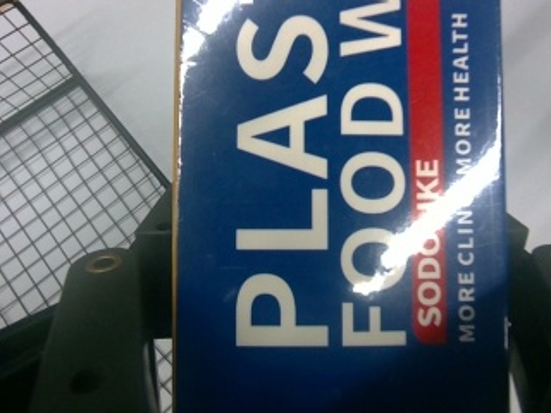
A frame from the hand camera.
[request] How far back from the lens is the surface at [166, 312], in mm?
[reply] approx. 80 mm
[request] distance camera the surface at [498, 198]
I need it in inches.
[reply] approx. 2.7 in
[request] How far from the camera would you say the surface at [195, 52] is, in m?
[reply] approx. 0.074 m
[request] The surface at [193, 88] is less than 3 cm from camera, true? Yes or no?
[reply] no
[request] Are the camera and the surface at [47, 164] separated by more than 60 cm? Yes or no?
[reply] no
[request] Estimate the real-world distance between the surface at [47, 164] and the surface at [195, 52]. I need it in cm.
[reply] approx. 24.1 cm
